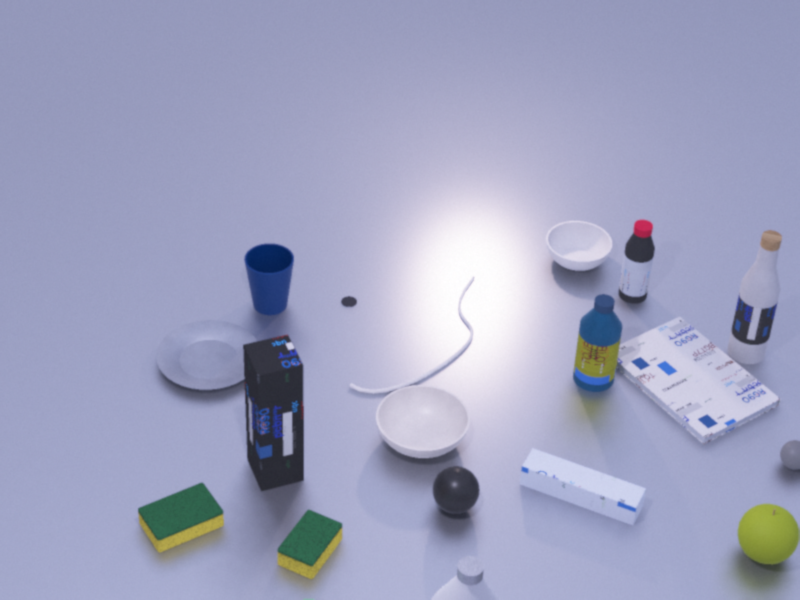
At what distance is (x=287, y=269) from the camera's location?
2620mm

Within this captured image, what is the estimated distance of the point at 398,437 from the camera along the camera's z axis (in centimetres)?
246.9

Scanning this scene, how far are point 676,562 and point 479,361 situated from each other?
1.571 feet

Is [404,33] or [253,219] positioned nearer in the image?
[253,219]

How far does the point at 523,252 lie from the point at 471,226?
4.32 inches

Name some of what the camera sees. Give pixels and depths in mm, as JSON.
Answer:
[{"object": "ball", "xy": [456, 490], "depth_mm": 2319}]

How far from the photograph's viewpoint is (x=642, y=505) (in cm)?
237.8

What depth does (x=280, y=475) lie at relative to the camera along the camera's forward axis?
7.795 ft

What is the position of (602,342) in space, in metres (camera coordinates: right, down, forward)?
(0.303, 0.064, 2.500)

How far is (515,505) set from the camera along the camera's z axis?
93.64 inches

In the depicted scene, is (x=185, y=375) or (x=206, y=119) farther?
(x=206, y=119)

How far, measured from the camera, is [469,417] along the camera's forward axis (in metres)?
2.450

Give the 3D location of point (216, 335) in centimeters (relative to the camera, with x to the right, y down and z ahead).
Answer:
(-28.8, 5.6, 262.5)

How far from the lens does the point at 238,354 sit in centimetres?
259.7

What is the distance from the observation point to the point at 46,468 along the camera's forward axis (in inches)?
94.63

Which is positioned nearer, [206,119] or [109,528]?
[109,528]

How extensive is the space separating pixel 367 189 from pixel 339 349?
16.80 inches

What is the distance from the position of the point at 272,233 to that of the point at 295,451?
23.17 inches
